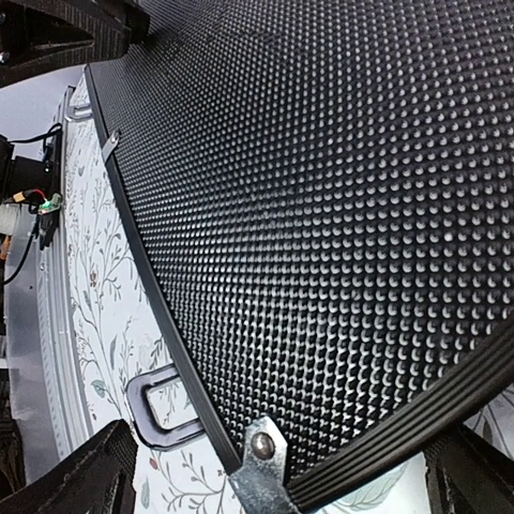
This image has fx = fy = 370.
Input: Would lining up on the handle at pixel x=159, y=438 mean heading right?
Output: no
